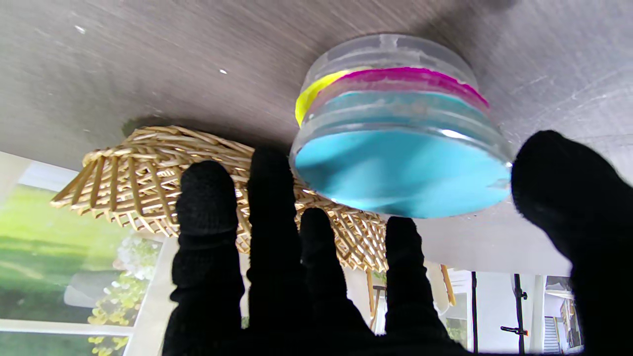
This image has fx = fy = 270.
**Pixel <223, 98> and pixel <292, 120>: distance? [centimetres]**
4.4 cm or so.

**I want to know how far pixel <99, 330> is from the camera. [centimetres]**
About 40.1 cm.

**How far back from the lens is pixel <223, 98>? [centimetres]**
16.4 cm from the camera.

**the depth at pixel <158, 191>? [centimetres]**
That's 16.9 cm.

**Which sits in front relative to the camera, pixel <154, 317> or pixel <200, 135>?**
Pixel <200, 135> is closer to the camera.

